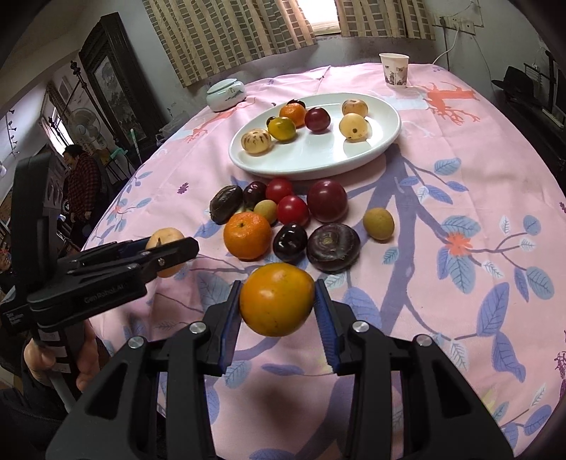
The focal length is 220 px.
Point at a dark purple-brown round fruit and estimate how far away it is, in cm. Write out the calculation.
Pixel: (335, 245)
Endpoints: (306, 248), (360, 248)
Span in the image = 360 - 306 = 54 px
Physical span ~ 4.3 cm
Distance = focal length * physical span / span in the image = 220 * 4.3 / 54 = 17.5 cm
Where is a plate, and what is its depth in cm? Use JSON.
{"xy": [313, 155], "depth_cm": 27.3}
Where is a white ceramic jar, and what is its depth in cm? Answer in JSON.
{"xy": [229, 91], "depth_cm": 56.5}
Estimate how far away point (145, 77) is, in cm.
114.8
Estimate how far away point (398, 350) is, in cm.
6.4
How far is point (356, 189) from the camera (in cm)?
22.1
